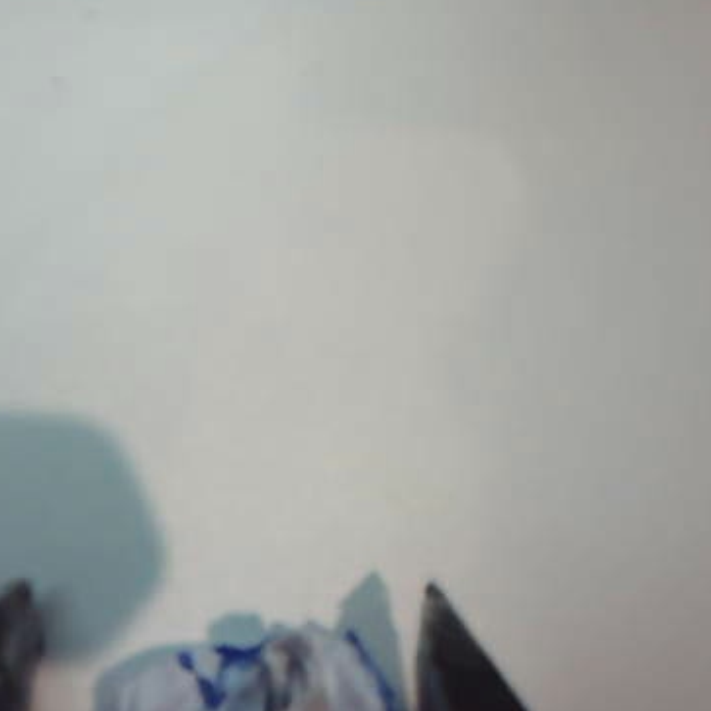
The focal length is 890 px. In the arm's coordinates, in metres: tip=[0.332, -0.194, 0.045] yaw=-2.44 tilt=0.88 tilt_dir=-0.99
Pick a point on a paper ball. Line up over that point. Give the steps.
Paper ball: at (253, 686)
Going straight down, the gripper lands at: (212, 620)
Error right in the picture ≈ 0.006 m
Error up in the picture ≈ -0.007 m
Picture right, in the arm's axes = (cos(yaw), sin(yaw)) = (cos(-2.44), sin(-2.44)) = (-0.764, -0.645)
Picture up, in the arm's axes = (-sin(yaw), cos(yaw)) = (0.645, -0.764)
Move = error right * picture right + error up * picture up = 0.006 * (-0.764, -0.645) + (-0.007) * (0.645, -0.764) = (-0.009, 0.001) m
New position = tip + move = (0.332, -0.194) + (-0.009, 0.001) = (0.323, -0.193) m
Length of the move = sqrt((-0.009)^2 + 0.001^2) = 0.009 m
Lined up before the move (within 0.02 m)? 0.009 < 0.02, so yes
